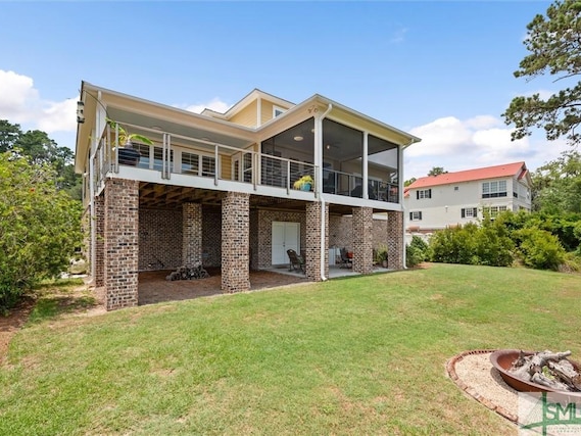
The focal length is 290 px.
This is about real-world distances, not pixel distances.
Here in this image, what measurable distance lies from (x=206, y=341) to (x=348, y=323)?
2.57m

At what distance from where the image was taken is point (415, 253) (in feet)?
47.8

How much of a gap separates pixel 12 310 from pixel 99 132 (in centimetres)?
524

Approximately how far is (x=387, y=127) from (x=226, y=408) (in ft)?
39.0

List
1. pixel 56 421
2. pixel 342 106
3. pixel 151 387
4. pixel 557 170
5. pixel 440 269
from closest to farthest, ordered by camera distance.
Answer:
pixel 56 421 → pixel 151 387 → pixel 342 106 → pixel 440 269 → pixel 557 170

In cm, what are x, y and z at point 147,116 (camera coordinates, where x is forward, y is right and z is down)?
(967, -471, -334)

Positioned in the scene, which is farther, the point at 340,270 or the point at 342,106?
the point at 340,270

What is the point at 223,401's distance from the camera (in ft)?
9.62

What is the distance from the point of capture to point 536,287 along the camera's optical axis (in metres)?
9.18

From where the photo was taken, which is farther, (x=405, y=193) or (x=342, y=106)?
(x=405, y=193)

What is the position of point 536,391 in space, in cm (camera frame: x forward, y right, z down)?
(302, 261, 184)

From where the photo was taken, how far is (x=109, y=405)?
2.87 m

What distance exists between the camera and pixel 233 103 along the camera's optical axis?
605 inches

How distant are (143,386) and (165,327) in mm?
2030

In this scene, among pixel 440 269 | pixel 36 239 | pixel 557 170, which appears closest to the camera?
pixel 36 239

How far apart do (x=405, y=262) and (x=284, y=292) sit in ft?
26.6

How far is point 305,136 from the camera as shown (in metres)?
12.2

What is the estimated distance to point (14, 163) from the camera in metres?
6.60

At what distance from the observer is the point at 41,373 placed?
3560mm

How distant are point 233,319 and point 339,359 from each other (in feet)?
8.15

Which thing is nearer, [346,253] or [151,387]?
[151,387]

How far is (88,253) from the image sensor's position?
464 inches

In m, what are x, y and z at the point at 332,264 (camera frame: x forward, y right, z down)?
(14.95, 2.18, 2.42)
